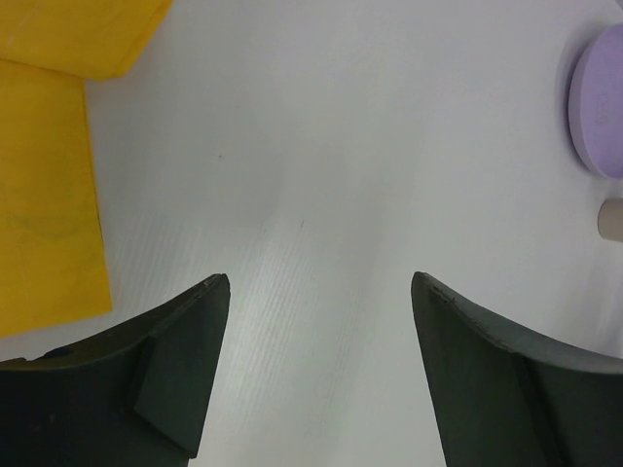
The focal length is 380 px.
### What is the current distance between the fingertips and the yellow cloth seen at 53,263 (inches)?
about 7.4 inches

